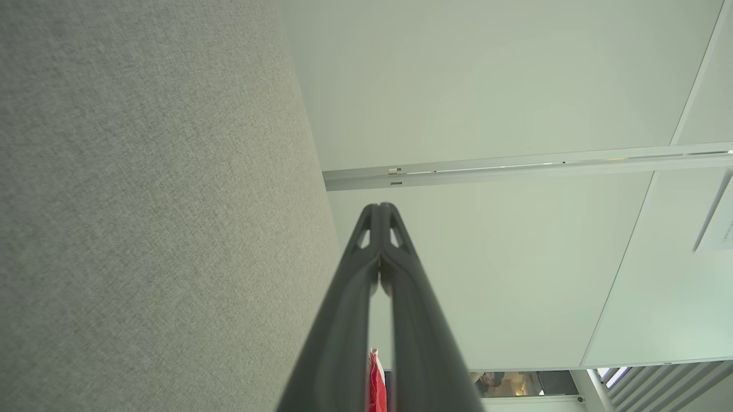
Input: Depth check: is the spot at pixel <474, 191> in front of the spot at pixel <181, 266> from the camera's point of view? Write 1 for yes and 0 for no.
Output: 0
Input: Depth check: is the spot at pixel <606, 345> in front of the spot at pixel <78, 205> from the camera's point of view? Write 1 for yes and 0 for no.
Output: 0
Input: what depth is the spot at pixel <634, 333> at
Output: 107.6 cm
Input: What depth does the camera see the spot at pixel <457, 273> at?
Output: 99.8 cm
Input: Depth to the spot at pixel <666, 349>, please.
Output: 109.5 cm
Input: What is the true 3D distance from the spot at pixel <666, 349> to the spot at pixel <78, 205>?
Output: 183.0 cm
